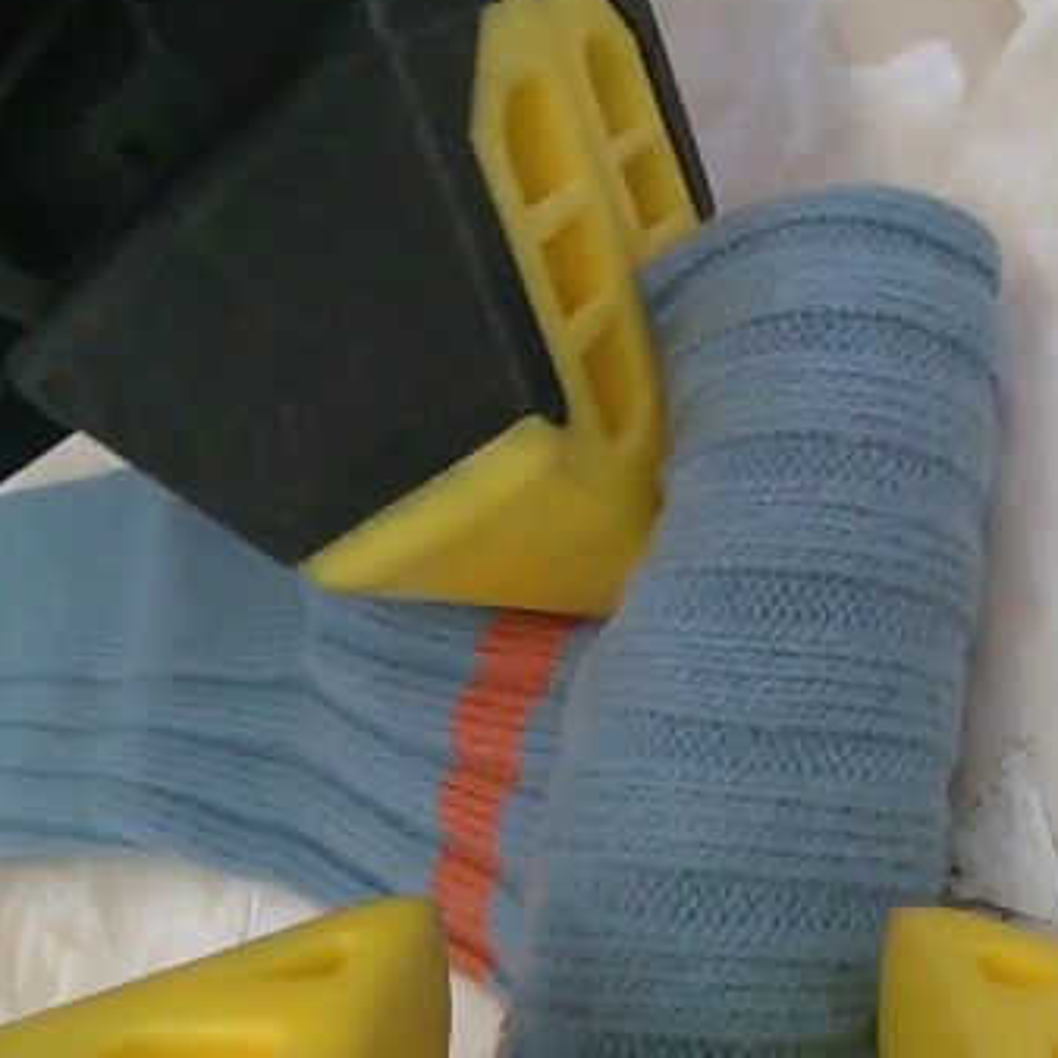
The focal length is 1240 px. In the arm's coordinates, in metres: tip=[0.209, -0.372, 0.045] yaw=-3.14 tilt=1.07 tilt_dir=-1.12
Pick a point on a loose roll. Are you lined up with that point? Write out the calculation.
Loose roll: at (767, 758)
Going straight down, the gripper lands at: (688, 970)
Error right in the image ≈ 0.006 m
Error up in the image ≈ 0.016 m
Image right, in the arm's axes = (cos(yaw), sin(yaw)) = (cos(-3.14), sin(-3.14)) = (-1.000, -0.002)
Image up, in the arm's axes = (-sin(yaw), cos(yaw)) = (0.002, -1.000)
Move = error right × image right + error up × image up = 0.006 × (-1.000, -0.002) + 0.016 × (0.002, -1.000) = (-0.006, -0.016) m
Target = tip + move = (0.209, -0.372) + (-0.006, -0.016) = (0.203, -0.388) m
Length of the move = √((-0.006)² + (-0.016)²) = 0.017 m
Lined up (within 0.02 m)? 0.017 < 0.02, so yes
